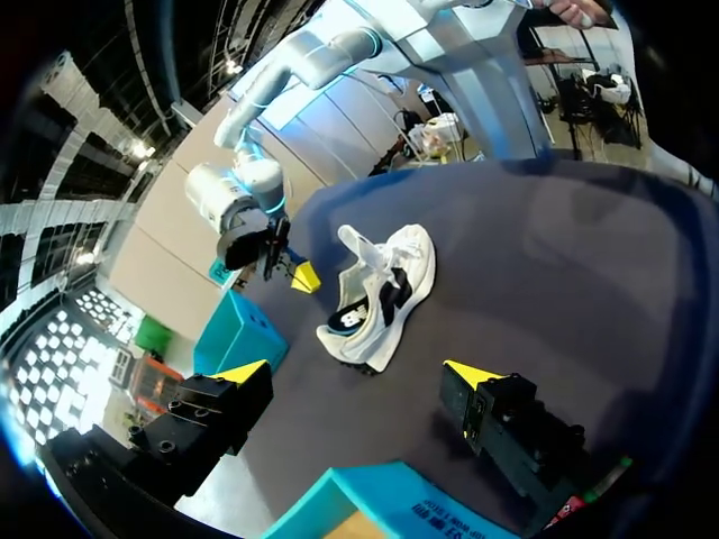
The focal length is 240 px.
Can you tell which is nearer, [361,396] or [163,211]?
[361,396]

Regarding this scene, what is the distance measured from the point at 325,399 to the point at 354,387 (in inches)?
2.85

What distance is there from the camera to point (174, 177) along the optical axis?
1.65m

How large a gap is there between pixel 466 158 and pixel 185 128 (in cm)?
596.4

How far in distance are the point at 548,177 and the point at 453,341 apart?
0.39 metres

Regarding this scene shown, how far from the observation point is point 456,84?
54.9 cm

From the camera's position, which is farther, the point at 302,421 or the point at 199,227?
the point at 199,227

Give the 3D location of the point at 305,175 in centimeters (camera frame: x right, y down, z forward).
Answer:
(-53.4, -101.8, 223.9)

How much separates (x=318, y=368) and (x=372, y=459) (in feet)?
0.76

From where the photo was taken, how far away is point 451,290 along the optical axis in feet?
1.24

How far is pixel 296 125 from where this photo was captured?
1993 mm

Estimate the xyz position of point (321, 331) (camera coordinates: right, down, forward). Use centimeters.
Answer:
(-5.2, 8.3, 34.1)

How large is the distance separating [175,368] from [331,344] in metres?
4.45

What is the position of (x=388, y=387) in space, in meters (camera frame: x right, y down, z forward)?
(0.049, 0.180, 0.348)

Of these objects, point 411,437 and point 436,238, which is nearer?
point 411,437

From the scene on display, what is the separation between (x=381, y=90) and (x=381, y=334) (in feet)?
10.94

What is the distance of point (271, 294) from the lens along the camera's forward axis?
2.749ft

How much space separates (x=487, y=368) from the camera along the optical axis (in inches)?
10.52

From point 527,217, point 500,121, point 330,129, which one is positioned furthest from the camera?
point 330,129

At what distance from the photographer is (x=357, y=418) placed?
1.133ft

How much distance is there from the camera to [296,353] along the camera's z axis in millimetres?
550

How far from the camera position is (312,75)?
414 millimetres

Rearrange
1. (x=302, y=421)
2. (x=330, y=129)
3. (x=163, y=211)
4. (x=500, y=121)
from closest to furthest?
1. (x=302, y=421)
2. (x=500, y=121)
3. (x=163, y=211)
4. (x=330, y=129)
